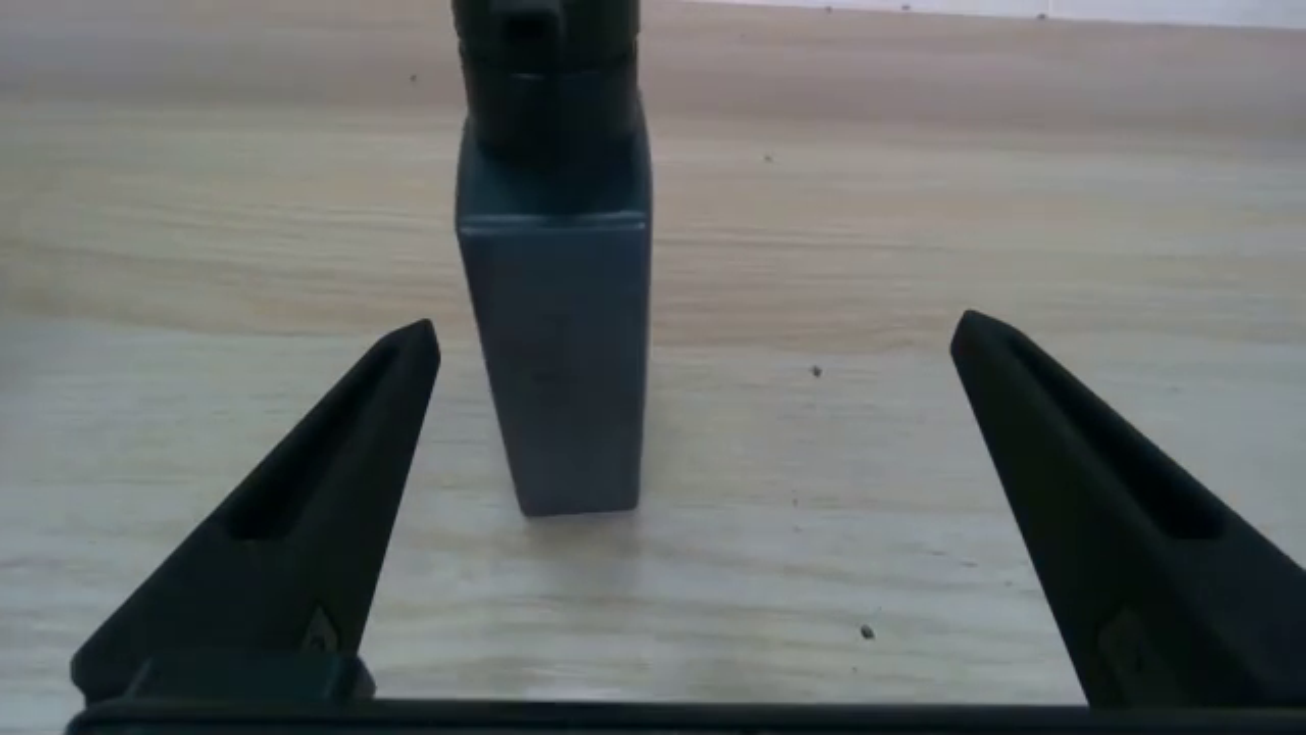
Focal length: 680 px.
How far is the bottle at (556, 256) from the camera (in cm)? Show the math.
Actual span ≈ 3.3 cm
Edge pixels: (462, 258), (650, 255)
Span in the image = √((650 − 462)² + (258 − 255)²) = 188 px
Distance from the camera = focal length × actual span ÷ span in the image = 680 × 3.3 ÷ 188 = 11.9 cm
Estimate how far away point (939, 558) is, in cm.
19.5
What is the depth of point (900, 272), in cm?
27.2
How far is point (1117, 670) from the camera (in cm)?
7.9
